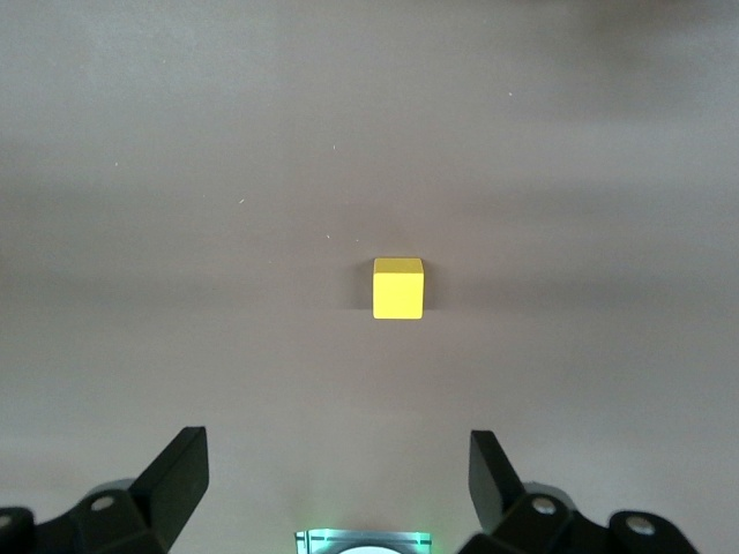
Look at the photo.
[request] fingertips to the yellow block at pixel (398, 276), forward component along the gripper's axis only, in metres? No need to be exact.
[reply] 0.28 m
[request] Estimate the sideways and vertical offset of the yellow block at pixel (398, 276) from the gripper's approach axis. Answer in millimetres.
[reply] Right by 39 mm, then up by 30 mm
